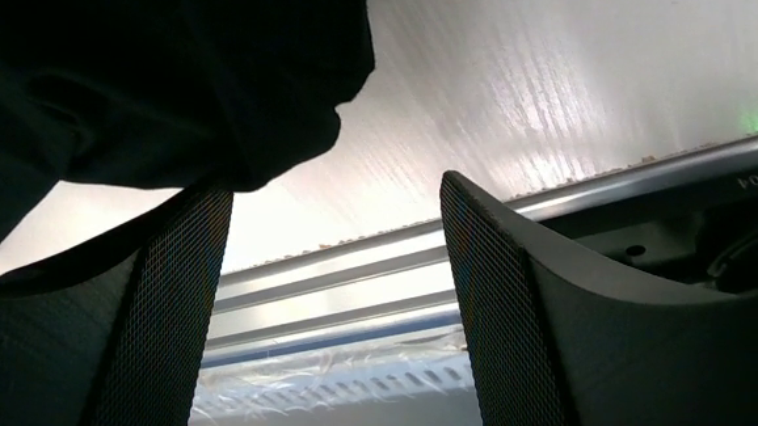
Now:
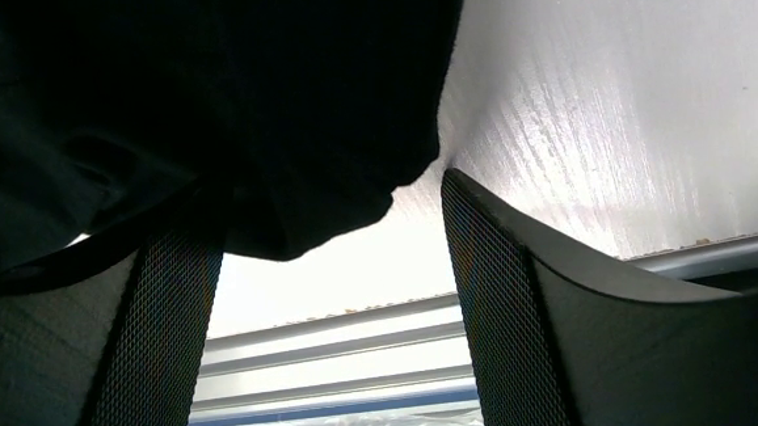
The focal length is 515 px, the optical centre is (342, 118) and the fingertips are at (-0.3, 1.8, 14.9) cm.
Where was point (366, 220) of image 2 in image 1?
[322, 146]
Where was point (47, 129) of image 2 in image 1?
[9, 67]
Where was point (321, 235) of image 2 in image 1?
[283, 165]
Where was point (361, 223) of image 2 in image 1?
[318, 149]
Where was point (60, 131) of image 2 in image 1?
[23, 70]
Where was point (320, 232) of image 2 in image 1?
[282, 162]
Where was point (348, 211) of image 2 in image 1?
[303, 137]
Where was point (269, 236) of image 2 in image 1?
[233, 171]
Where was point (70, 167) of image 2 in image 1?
[39, 109]
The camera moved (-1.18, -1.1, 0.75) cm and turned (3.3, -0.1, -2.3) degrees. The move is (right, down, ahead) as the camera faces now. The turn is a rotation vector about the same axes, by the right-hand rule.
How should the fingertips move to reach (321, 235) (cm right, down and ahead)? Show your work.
In image 1: (283, 165)
Lens distortion: small
With the camera's turn undone = (283, 165) rotated by (-3.3, 0.1, 2.3) degrees = (281, 193)
Parallax in y = 193 - 235 = -42 px
Pixels from centre = 193 - 118 = 75 px
Depth = (focal length · move down - pixels from centre · move ahead) / parallax = (515 · (-1.1) - 75 · 0.75) / (-42) = (-566.5 - 56.25) / (-42) = -622.75 / (-42) = 14.8 cm
Right of the camera = (x - centre x) · depth / focal length = (321 - 342) · 14.8 / 515 = -0.6 cm
Down from the camera = (y - centre y) · depth / focal length = (235 - 118) · 14.8 / 515 = 3.4 cm
From the fingertips = (right, down, depth) - fingertips = (-0.6, 3.4, 14.8) - (-0.3, 1.8, 14.9) = (-0.3, 1.6, -0.1) cm
Would the fingertips close on that exact spot? yes
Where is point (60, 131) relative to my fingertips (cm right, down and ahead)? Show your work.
In image 1: (23, 70)
Lens distortion: small
With the camera's turn undone = (23, 70) rotated by (-3.3, 0.1, 2.3) degrees = (27, 87)
Parallax in y = 87 - 131 = -44 px
Pixels from centre = 87 - 118 = -31 px
Depth = (focal length · move down - pixels from centre · move ahead) / parallax = (515 · (-1.1) - (-31) · 0.75) / (-44) = (-566.5 - (-23.25)) / (-44) = -543.25 / (-44) = 12.3 cm
Right of the camera = (x - centre x) · depth / focal length = (60 - 342) · 12.3 / 515 = -6.7 cm
Down from the camera = (y - centre y) · depth / focal length = (131 - 118) · 12.3 / 515 = 0.3 cm
From the fingertips = (right, down, depth) - fingertips = (-6.7, 0.3, 12.3) - (-0.3, 1.8, 14.9) = (-6.4, -1.5, -2.6) cm
Would the fingertips close on that exact spot? no
